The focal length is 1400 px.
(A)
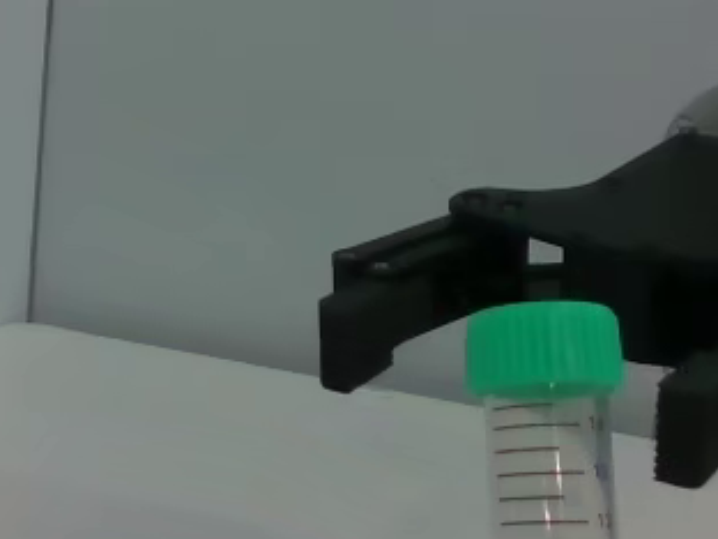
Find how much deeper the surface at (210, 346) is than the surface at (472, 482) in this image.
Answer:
12 cm.
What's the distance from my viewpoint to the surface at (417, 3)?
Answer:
78 cm.
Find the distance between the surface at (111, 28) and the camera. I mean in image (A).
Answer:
81 cm.
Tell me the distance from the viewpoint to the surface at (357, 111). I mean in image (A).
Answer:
80 cm.
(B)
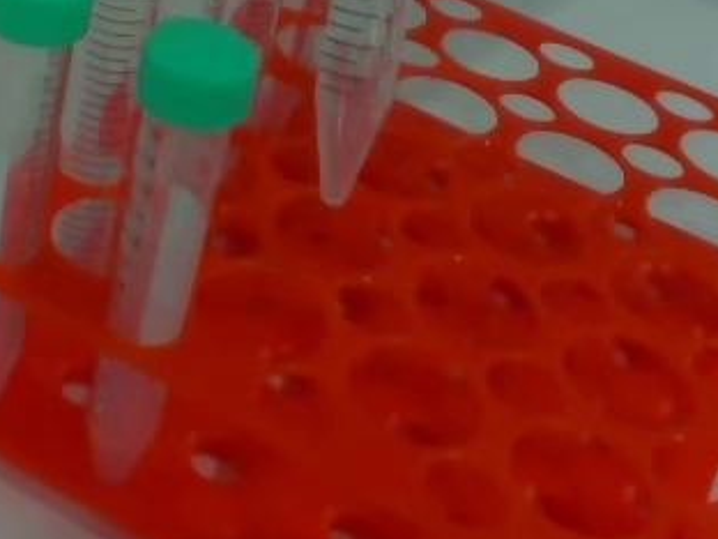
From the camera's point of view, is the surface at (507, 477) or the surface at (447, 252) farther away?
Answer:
The surface at (447, 252).
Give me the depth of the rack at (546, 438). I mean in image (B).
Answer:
29 cm.
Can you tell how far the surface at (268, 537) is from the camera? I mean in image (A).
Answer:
64 cm.
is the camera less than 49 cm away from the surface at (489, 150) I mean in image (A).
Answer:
No.
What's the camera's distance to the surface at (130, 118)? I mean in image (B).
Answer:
30 cm.
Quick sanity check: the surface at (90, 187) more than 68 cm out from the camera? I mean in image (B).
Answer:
No.
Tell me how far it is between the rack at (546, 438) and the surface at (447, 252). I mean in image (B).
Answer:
6 cm.
